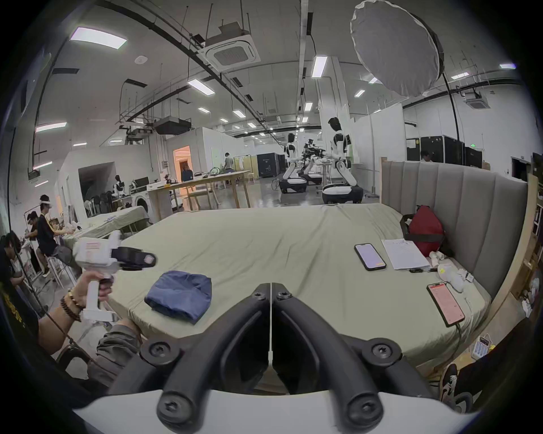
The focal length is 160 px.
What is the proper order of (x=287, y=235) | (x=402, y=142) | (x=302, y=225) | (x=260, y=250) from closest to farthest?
(x=260, y=250)
(x=287, y=235)
(x=302, y=225)
(x=402, y=142)

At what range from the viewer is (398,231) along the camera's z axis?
62.8cm

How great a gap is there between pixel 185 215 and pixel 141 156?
747.0cm

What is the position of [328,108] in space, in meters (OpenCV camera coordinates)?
(2.141, -4.063, 4.877)

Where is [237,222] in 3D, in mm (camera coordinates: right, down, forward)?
(-222, 37, 1043)

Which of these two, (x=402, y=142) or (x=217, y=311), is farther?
(x=402, y=142)

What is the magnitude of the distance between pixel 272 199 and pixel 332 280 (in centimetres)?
342.6

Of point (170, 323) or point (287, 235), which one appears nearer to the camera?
point (170, 323)

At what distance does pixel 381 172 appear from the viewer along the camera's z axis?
1058 mm

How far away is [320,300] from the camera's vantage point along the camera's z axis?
1.251 feet

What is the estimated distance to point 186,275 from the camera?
0.412 meters

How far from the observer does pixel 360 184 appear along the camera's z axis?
3566 mm

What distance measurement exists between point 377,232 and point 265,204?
9.402 ft

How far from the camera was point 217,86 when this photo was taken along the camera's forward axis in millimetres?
5448

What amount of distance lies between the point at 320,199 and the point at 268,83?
6.762 m

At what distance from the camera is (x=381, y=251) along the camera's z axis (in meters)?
0.527

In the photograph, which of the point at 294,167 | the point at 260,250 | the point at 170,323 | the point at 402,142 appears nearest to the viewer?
the point at 170,323

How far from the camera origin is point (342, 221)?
0.871 metres

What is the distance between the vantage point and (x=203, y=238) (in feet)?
2.795

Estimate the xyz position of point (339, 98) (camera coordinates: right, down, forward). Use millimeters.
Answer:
(2554, -4454, 4573)

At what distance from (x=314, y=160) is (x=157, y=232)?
15.623 ft

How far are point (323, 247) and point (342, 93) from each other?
6.579 m

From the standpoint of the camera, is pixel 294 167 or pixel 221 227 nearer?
pixel 221 227
